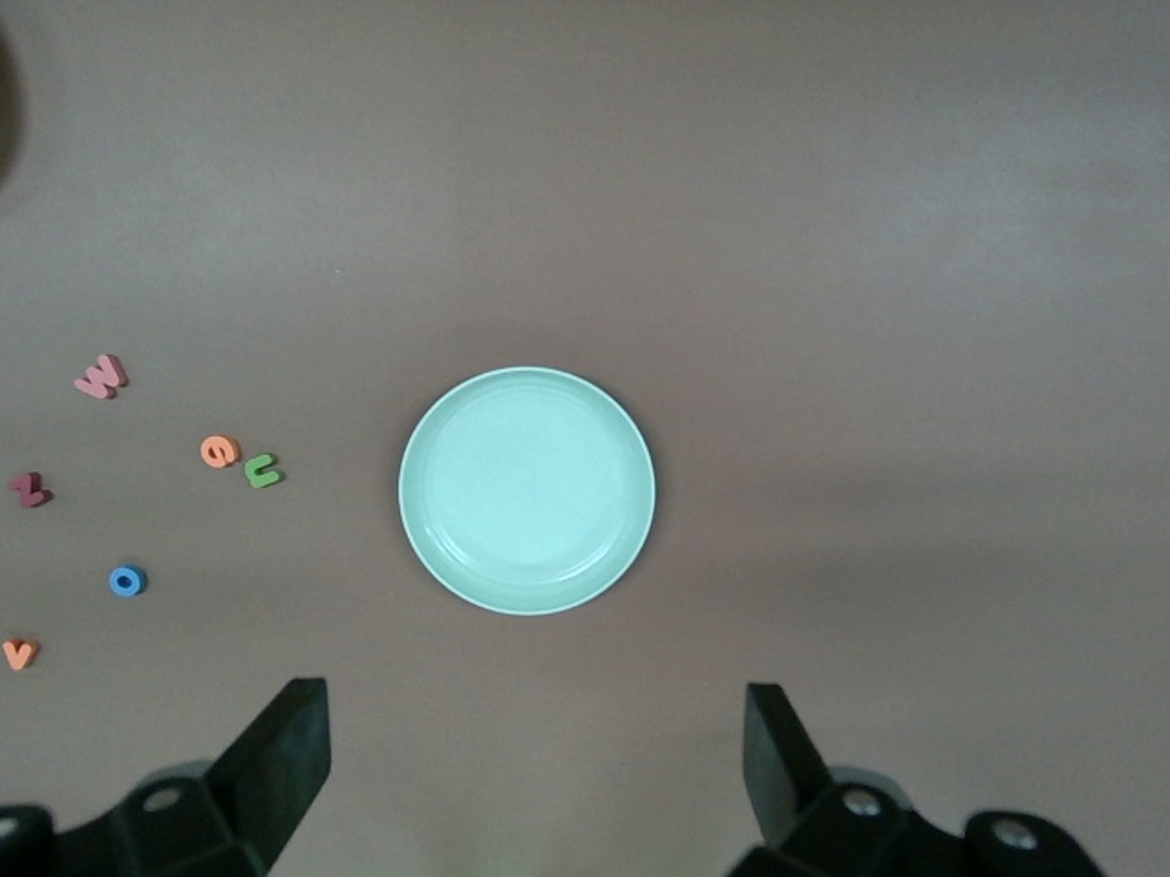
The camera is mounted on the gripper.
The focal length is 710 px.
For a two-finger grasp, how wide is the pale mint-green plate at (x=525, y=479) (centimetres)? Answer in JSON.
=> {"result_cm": 19.8}
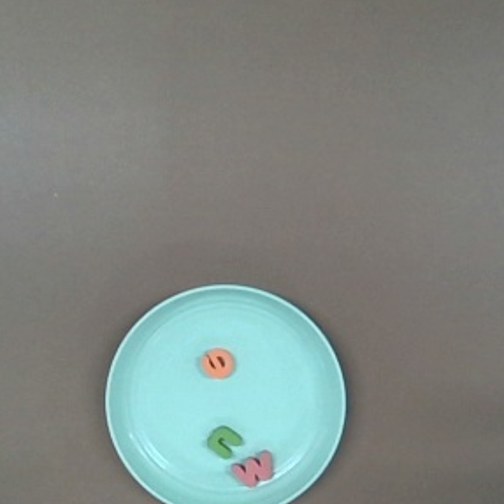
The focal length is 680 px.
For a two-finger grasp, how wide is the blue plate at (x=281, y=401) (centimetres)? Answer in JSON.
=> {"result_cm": 19.8}
